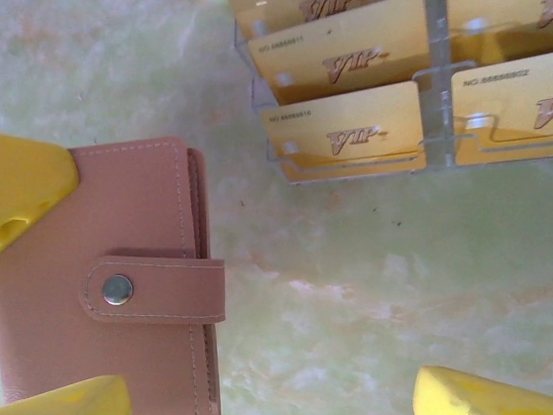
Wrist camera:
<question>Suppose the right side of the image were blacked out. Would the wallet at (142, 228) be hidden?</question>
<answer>no</answer>
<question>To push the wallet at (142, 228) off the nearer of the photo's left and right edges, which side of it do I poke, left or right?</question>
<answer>right</answer>
